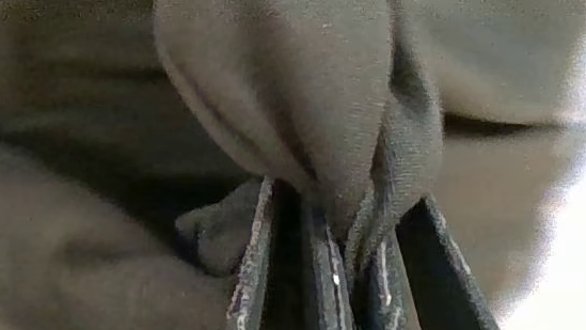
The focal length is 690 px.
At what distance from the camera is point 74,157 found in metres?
0.20

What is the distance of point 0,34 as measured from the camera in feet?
0.64

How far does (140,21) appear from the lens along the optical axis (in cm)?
19.5

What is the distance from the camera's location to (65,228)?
0.609ft

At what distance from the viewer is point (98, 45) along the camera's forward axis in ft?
0.65

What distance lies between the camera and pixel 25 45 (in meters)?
0.20

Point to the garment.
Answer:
(276, 27)

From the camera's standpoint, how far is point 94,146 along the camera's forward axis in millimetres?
203
